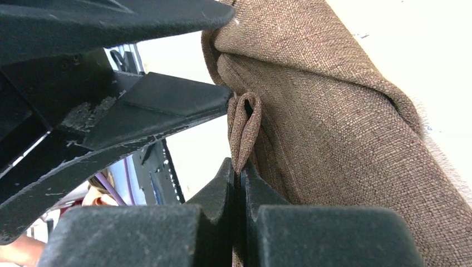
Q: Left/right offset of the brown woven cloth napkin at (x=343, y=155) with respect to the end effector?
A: Looks like 4.5 cm to the right.
